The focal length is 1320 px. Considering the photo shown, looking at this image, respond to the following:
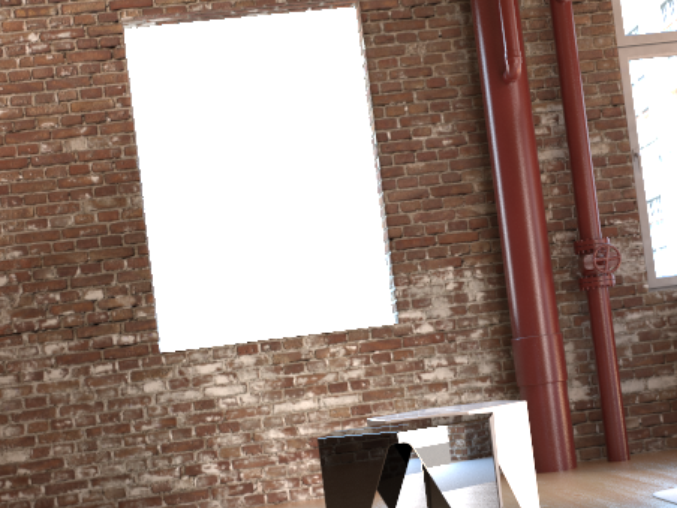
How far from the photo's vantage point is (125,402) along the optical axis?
7.01 metres

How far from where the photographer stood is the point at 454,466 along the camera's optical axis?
3921mm

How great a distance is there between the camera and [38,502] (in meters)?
6.93

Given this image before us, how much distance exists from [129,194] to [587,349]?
2.64 meters

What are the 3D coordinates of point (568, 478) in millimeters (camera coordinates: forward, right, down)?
(6439, 1140, 1109)

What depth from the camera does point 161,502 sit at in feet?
22.9

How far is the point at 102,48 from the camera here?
7.18 meters

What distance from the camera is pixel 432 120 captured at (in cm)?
728

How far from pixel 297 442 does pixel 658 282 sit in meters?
2.21

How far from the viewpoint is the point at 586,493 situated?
5750mm

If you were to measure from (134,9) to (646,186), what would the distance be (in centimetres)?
300

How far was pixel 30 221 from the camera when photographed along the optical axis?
7.06 metres

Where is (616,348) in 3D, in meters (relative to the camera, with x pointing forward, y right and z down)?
(7.04, 1.50, 0.51)

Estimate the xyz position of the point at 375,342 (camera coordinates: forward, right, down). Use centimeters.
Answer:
(714, 20, 48)

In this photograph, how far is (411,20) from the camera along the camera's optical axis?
7331 mm

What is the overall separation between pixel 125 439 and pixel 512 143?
258cm

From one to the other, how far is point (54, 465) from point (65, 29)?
2317 millimetres

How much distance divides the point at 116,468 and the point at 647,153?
3.41 metres
